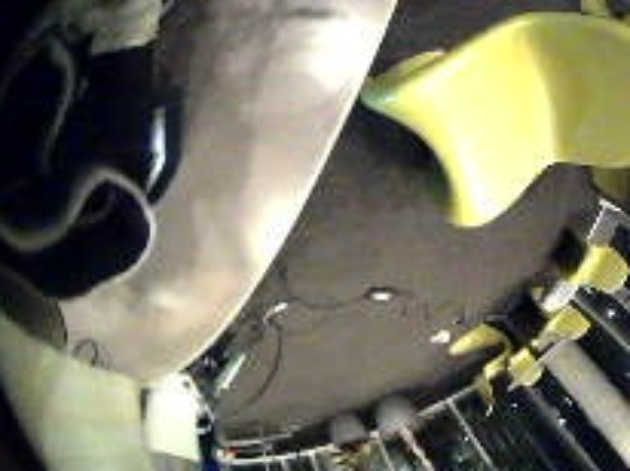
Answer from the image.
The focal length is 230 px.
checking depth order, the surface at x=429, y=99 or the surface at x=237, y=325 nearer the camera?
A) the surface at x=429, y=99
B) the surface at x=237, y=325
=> A
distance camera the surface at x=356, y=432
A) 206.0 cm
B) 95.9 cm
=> A
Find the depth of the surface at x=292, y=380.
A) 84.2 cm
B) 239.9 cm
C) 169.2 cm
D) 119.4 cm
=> C
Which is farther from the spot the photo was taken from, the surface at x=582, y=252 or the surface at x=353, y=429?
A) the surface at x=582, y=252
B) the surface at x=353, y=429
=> B
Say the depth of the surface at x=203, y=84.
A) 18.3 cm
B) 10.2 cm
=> B
